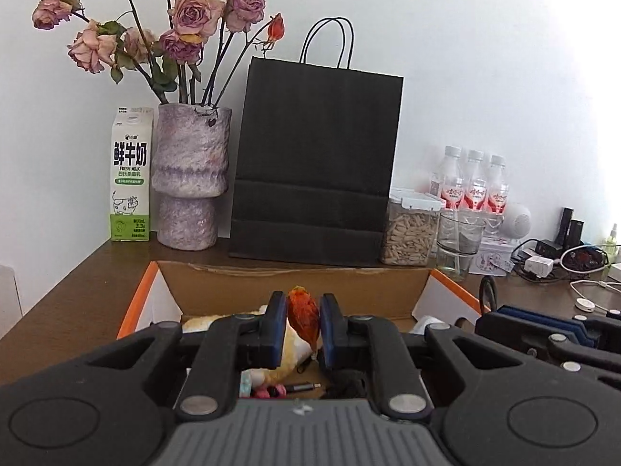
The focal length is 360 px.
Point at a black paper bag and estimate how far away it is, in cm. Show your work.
Position in the image: (315, 171)
Opposite edges: (237, 156), (392, 175)
Size in the image = √((392 - 237)² + (175 - 156)²) = 156 px
Actual size ≈ 24.8 cm
Depth = focal length × actual size / size in the image = 360 × 24.8 / 156 = 57.2 cm
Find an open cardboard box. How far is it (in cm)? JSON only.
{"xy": [298, 279], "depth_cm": 37.9}
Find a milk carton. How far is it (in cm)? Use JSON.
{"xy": [129, 181], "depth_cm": 54.8}
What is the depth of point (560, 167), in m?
0.724
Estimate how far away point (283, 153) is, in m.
0.554
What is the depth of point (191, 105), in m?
0.506
